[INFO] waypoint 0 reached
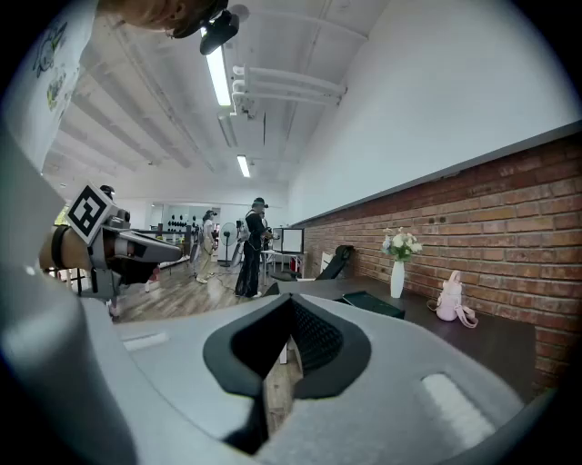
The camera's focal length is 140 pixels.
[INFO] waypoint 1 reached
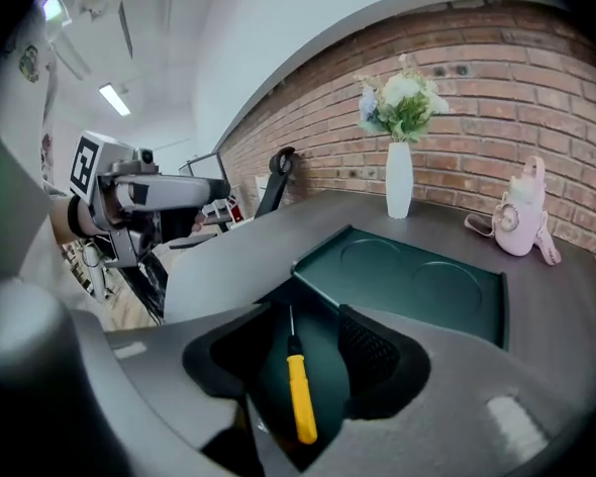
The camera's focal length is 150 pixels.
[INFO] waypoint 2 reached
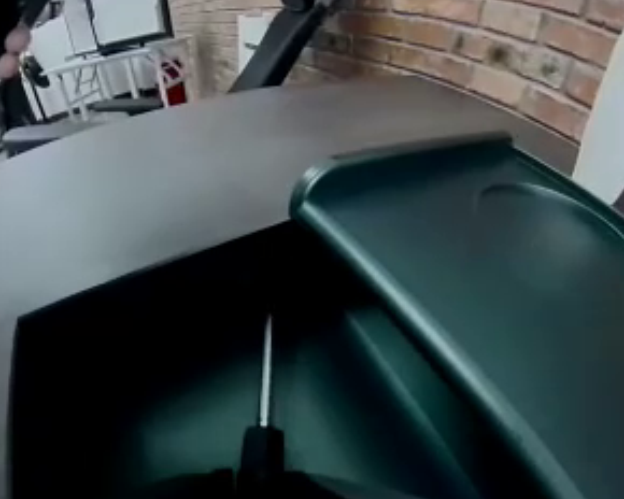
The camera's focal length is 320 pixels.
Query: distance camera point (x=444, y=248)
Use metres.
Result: roughly 0.11 m
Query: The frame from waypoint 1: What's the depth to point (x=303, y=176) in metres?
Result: roughly 0.92 m
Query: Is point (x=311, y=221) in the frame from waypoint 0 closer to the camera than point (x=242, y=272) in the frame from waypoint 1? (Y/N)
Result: N
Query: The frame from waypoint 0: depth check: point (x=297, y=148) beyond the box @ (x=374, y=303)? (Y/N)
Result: Y
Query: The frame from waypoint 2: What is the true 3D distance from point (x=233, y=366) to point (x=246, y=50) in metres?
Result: roughly 1.45 m
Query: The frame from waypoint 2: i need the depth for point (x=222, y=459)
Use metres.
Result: roughly 0.11 m
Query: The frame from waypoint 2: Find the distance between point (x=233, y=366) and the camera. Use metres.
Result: roughly 0.14 m
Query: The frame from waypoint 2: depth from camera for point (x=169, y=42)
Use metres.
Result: roughly 1.40 m
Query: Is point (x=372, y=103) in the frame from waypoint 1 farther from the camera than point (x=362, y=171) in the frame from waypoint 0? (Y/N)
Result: N
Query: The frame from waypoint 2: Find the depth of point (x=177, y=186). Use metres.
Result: roughly 0.27 m
